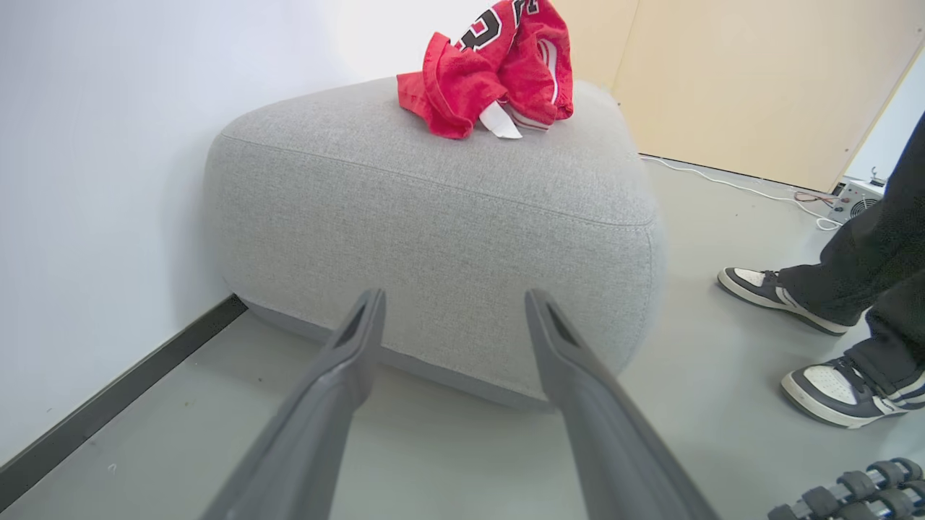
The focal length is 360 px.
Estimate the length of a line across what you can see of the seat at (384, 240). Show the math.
Actual size ≈ 52.2 cm
Edge pixels: (204, 237), (662, 245)
Size in pixels = sqrt((662 - 204)^2 + (245 - 237)^2) = 458 px
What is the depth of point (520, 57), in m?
0.378
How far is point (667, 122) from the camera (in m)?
1.629
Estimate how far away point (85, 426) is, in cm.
40.3
